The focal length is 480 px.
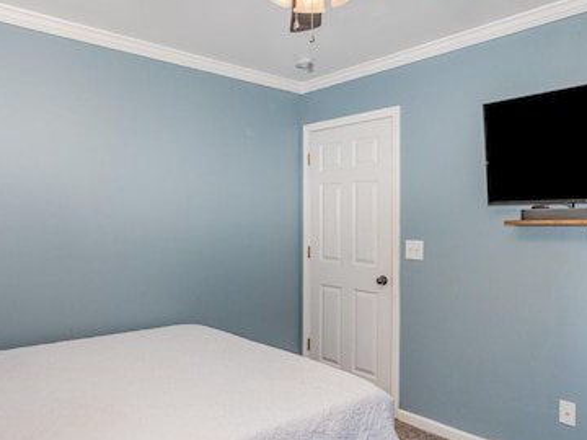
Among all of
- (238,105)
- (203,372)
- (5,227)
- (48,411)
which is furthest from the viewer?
(238,105)

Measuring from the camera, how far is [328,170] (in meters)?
3.76

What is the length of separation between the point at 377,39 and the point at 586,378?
85.9 inches

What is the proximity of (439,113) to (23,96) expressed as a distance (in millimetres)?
2460

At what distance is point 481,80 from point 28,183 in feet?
8.72

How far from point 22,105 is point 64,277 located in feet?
3.26

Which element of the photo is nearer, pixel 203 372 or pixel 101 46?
pixel 203 372

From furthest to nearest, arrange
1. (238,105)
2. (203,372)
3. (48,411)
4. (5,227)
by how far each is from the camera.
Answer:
(238,105) > (5,227) > (203,372) > (48,411)

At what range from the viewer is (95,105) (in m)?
2.81

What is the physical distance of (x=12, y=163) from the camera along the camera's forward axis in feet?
8.18

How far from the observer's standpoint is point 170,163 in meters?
3.15

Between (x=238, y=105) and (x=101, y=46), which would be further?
(x=238, y=105)

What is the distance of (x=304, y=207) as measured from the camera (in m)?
3.92

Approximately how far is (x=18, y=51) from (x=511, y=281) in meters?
3.01

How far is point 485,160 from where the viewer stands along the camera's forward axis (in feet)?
9.39

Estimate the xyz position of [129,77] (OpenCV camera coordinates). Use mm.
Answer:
(-1045, -902, 2967)

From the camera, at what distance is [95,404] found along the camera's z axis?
169 cm

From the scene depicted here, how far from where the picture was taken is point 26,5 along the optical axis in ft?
8.04

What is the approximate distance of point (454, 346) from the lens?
9.93ft

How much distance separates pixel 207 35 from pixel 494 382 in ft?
8.71

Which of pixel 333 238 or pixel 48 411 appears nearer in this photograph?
pixel 48 411

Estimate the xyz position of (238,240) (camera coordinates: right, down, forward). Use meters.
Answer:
(-0.42, 0.15, 3.52)

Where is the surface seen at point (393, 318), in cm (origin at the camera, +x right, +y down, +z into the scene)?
(67, 68, 332)
